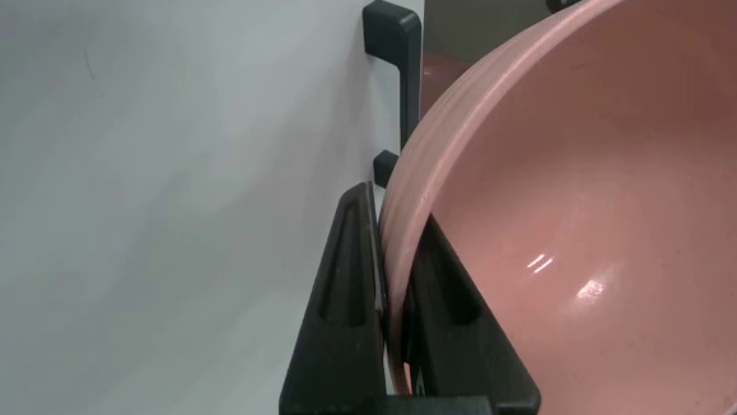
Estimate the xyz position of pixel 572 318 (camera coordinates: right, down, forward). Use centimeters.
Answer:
(7.9, 4.3, 16.2)

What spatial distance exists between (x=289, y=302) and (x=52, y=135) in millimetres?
164

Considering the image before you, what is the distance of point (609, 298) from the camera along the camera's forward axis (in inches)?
6.43

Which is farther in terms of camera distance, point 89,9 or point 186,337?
point 186,337

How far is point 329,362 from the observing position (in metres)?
0.068

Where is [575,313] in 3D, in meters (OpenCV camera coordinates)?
(0.081, 0.041, 0.163)

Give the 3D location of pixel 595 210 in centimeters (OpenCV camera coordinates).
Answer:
(8.7, 0.1, 16.3)

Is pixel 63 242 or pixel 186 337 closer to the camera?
pixel 63 242

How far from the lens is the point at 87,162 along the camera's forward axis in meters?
0.134

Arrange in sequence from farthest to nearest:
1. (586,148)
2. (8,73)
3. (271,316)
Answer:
1. (271,316)
2. (586,148)
3. (8,73)

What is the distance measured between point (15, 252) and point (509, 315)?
6.82 inches

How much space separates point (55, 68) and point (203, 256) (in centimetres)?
9.5

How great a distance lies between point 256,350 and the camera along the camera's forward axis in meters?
0.256

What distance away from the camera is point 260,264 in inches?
8.64

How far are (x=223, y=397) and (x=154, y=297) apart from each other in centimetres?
11.1

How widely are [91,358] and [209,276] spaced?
0.188 ft

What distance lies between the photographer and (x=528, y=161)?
0.149 meters

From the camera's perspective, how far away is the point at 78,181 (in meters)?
0.134

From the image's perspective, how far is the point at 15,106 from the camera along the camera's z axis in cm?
11.4

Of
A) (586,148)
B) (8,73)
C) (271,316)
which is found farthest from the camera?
(271,316)

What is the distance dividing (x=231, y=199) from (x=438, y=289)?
0.127 m

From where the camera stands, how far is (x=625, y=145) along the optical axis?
0.510ft
